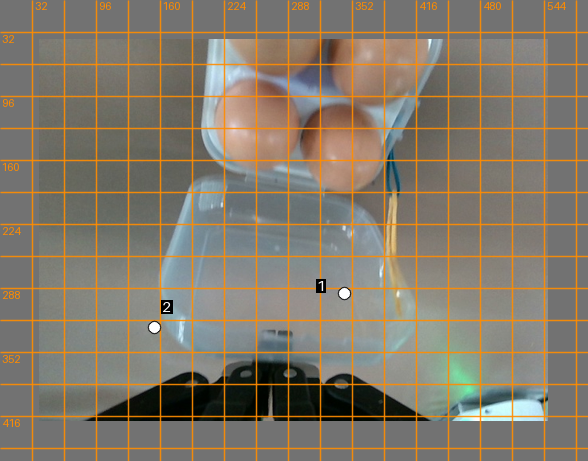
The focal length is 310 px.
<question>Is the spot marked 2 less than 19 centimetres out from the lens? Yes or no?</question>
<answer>No.</answer>
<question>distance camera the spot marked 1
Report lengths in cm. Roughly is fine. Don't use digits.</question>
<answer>Twenty-four centimetres.</answer>
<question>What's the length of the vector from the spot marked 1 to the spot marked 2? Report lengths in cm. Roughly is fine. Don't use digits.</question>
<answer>Twenty-two centimetres.</answer>
